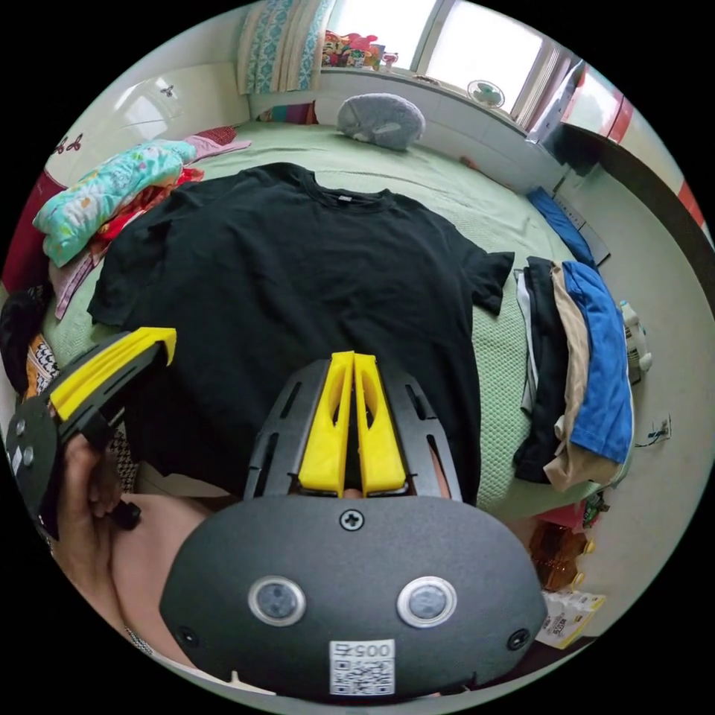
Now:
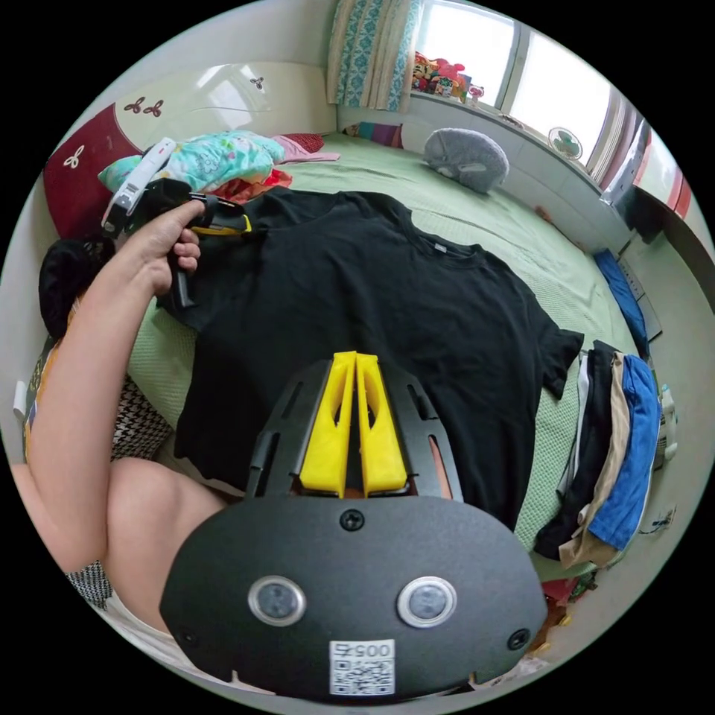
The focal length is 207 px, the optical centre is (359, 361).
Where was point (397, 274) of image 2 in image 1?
[299, 229]
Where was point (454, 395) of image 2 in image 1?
[373, 326]
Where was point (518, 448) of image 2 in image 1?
[457, 367]
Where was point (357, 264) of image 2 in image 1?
[257, 227]
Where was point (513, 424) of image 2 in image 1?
[446, 343]
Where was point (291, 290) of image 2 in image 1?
[194, 264]
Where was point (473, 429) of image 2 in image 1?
[400, 355]
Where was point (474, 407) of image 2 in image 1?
[397, 333]
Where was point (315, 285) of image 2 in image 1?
[216, 254]
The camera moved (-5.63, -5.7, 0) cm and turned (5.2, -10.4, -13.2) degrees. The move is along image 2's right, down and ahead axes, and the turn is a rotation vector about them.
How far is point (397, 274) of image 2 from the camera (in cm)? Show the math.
Match in image 1: (299, 229)
Lens distortion: too large to triangulate
Depth ≈ 32.5 cm
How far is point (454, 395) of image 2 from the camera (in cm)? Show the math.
Match in image 1: (373, 326)
Lens distortion: too large to triangulate
Depth ≈ 26.1 cm
